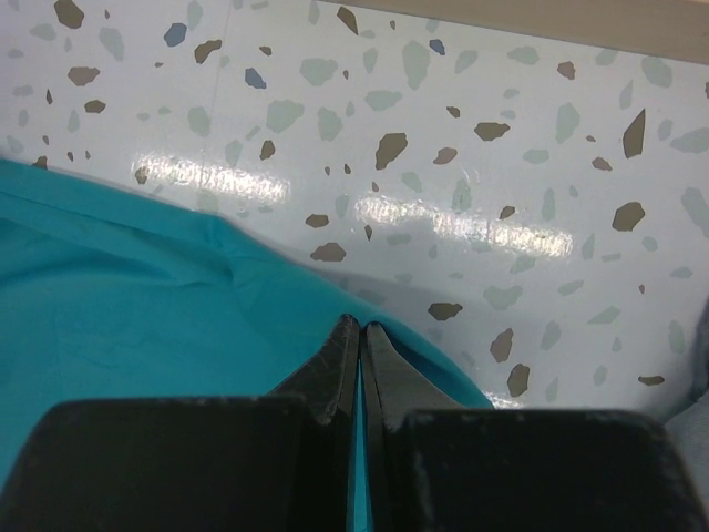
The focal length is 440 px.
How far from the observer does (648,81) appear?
237mm

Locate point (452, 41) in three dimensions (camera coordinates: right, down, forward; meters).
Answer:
(0.051, -0.131, 0.246)

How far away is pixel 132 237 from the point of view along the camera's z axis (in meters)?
0.27

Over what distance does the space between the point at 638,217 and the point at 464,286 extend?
0.342 feet

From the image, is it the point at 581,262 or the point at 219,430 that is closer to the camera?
the point at 219,430

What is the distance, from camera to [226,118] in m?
0.26

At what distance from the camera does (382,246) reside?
0.26m

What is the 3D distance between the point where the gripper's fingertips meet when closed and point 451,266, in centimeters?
12.1

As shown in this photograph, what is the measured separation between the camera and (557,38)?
0.780 ft

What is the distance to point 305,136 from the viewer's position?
259mm

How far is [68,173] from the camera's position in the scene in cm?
27.6

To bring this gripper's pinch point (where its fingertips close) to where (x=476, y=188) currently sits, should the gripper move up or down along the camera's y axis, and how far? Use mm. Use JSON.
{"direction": "up", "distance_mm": 66}

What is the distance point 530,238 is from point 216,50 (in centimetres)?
21.7

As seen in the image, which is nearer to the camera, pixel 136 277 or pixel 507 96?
pixel 507 96

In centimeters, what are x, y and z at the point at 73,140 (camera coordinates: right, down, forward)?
(-18.4, -8.4, 27.4)

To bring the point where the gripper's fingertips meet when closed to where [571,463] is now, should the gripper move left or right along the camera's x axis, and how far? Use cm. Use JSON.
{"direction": "right", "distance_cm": 1.6}

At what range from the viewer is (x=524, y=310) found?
25.4 centimetres

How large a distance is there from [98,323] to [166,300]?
2.01 inches

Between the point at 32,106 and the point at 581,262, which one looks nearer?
the point at 581,262

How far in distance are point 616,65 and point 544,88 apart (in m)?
0.04

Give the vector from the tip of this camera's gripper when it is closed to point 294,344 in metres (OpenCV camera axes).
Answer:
(-0.042, 0.027, 0.127)

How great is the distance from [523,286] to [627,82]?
0.13 metres

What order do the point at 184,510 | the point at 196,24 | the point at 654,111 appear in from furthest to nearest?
the point at 196,24, the point at 654,111, the point at 184,510

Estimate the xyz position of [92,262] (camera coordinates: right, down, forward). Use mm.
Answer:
(-174, -7, 277)

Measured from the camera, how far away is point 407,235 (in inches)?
10.14

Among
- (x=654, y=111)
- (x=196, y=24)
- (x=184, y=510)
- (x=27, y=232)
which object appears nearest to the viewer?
(x=184, y=510)

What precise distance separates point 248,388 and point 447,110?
0.684 ft
